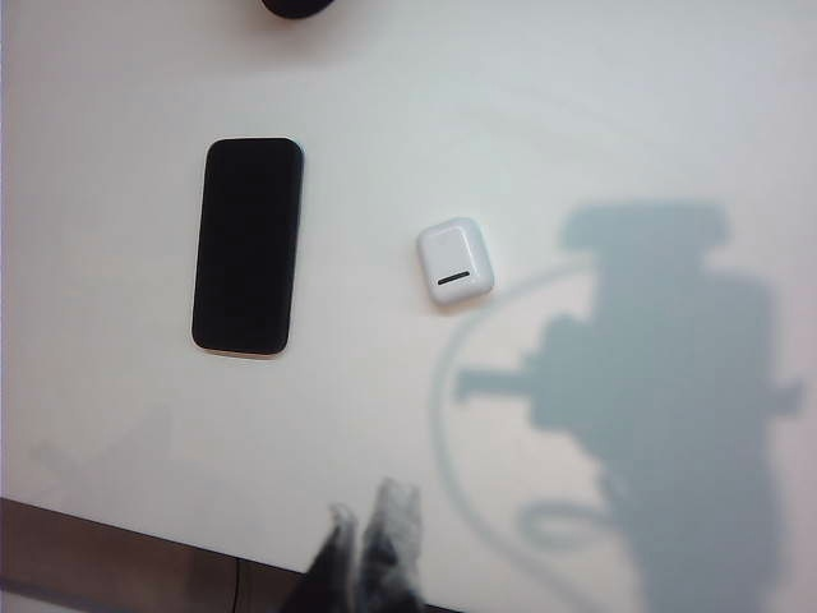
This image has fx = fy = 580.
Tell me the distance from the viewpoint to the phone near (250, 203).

It's roughly 44.5cm from the lens.

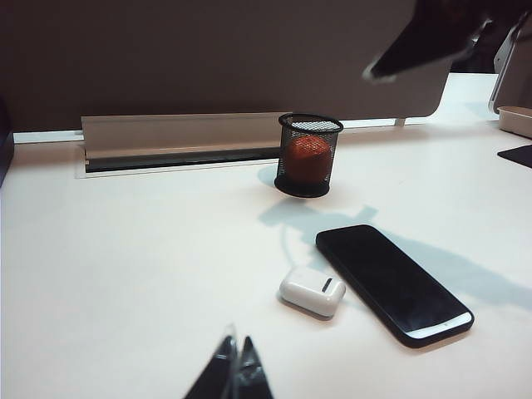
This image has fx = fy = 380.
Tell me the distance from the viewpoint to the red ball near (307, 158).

It's roughly 51.6cm from the lens.

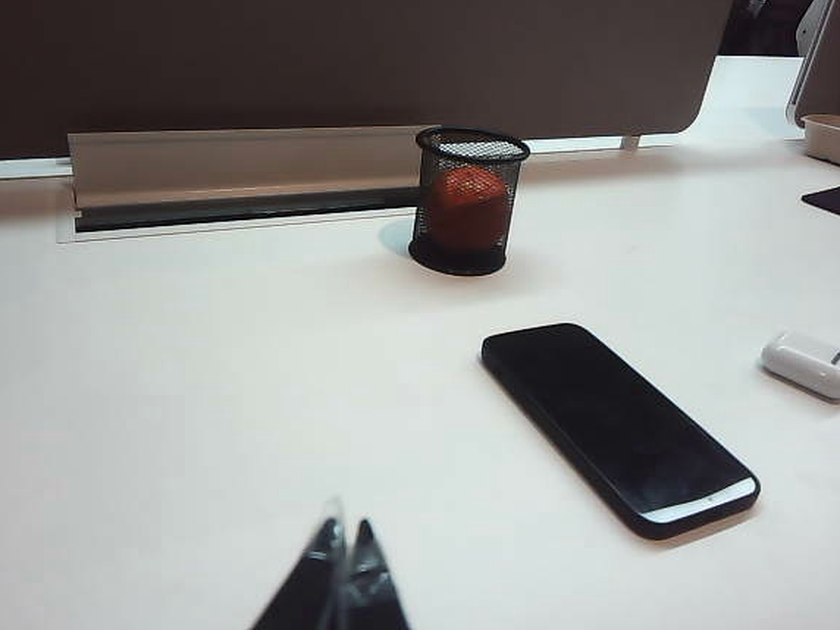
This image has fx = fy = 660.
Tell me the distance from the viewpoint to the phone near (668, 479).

It's roughly 33.0cm from the lens.

